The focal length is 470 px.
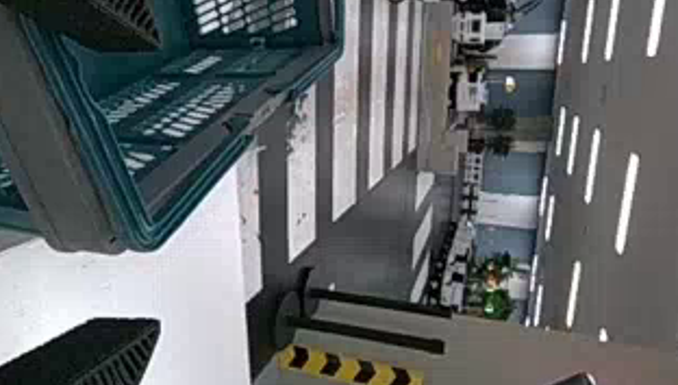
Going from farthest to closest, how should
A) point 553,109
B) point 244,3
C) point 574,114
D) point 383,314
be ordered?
1. point 553,109
2. point 574,114
3. point 383,314
4. point 244,3

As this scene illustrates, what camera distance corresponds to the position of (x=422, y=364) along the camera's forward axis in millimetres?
2605

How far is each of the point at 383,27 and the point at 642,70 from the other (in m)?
3.66

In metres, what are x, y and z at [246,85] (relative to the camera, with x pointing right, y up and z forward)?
(-0.067, 0.077, 0.339)

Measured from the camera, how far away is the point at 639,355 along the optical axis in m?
2.67

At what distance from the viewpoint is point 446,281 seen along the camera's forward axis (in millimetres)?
9355

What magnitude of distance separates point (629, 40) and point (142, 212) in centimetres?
771.2

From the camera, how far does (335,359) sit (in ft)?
8.40

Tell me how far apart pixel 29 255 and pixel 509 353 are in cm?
279.4

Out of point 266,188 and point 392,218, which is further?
point 392,218

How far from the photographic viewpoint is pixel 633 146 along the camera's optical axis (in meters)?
5.75

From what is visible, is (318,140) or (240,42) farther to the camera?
(318,140)

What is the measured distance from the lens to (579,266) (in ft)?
26.48

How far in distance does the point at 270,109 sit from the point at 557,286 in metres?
10.68

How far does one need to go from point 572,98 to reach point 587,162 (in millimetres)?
2850

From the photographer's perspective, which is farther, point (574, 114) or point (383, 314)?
point (574, 114)

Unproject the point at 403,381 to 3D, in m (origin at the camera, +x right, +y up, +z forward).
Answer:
(0.330, -0.974, 2.437)

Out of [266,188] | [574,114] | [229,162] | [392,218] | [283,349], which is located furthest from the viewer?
[574,114]

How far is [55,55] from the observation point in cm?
16.2

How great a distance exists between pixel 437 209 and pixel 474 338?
699.9 cm

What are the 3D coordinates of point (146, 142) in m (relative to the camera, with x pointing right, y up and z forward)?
(-0.114, 0.030, 0.278)

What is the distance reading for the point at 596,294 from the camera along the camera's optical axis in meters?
6.76

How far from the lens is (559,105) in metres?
12.13
